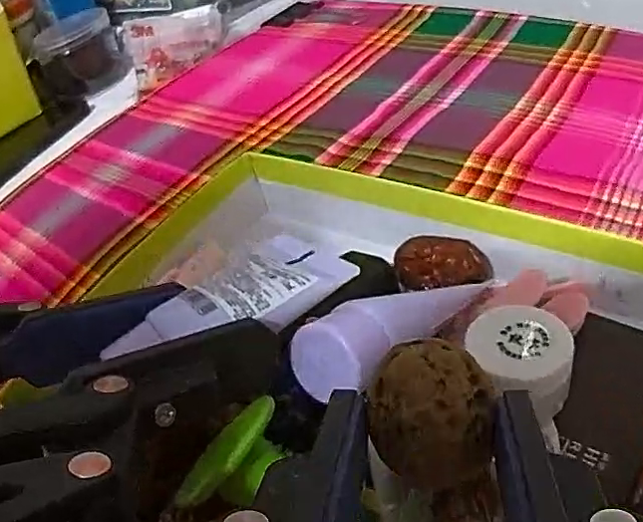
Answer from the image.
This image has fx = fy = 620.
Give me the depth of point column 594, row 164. Looks like 26.0 cm.
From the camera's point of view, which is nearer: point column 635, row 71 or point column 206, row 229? Point column 206, row 229 sits closer.
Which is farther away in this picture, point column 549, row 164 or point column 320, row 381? Point column 549, row 164 sits farther back.
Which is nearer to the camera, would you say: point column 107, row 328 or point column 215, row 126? Point column 107, row 328 is closest.
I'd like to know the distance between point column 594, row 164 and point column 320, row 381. Roughly 18.0 cm in a straight line.
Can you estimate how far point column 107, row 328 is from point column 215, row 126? It comes to 24.0 cm.
